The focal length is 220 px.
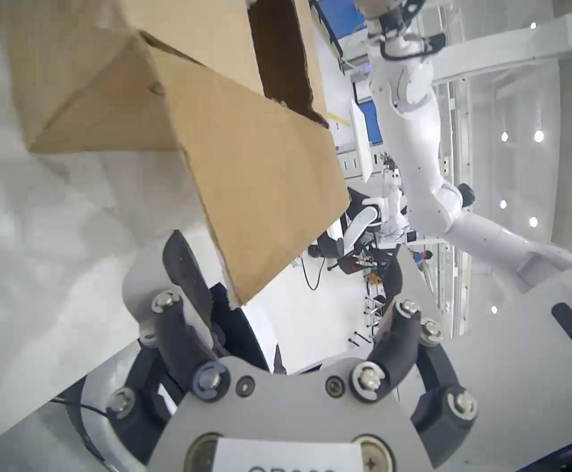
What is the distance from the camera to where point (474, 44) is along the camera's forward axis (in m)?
4.485

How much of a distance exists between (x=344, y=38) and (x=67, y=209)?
5.983 metres

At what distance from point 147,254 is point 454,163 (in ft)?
32.087

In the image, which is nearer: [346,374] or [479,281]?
[346,374]

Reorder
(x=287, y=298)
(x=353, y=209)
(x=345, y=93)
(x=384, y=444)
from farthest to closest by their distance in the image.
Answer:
(x=345, y=93), (x=353, y=209), (x=287, y=298), (x=384, y=444)

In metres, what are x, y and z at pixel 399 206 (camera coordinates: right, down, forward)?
(0.868, -0.238, 1.698)

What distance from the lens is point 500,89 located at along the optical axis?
18.412 ft

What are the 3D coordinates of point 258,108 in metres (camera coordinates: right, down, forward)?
(-0.024, -0.094, 0.154)

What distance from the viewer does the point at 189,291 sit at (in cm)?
9.1

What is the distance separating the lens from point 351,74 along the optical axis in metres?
5.774

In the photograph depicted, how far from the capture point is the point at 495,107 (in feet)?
19.047

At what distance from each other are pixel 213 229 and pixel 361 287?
15.348 ft

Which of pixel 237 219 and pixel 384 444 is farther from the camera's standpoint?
pixel 237 219

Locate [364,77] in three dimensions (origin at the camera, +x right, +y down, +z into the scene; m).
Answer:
(2.091, -4.548, 5.893)

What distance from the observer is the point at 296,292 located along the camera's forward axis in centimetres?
188.9

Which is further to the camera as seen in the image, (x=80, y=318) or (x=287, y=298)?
(x=287, y=298)

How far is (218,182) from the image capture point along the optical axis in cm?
11.3

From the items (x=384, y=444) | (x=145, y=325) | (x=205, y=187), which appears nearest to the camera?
(x=384, y=444)

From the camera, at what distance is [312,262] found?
7.390 ft

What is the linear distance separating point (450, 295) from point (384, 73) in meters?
8.007

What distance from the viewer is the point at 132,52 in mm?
83

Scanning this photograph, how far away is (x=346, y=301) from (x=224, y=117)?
338.2 centimetres

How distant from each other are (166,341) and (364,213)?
199.1cm
